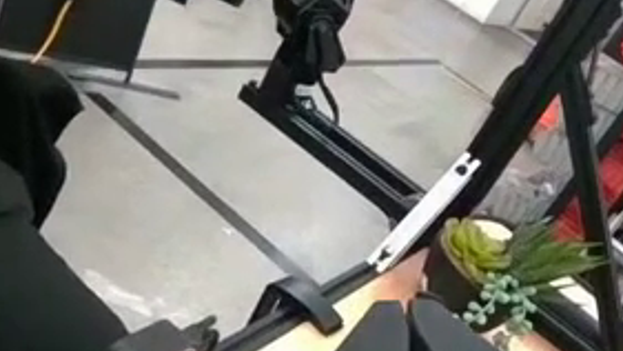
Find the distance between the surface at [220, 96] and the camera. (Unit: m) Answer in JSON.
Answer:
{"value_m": 2.84}
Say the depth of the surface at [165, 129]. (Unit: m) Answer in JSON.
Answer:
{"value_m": 2.39}
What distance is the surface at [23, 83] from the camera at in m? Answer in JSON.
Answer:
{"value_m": 0.87}
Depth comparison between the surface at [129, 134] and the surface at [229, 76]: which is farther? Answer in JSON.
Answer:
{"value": "surface at [229, 76]"}
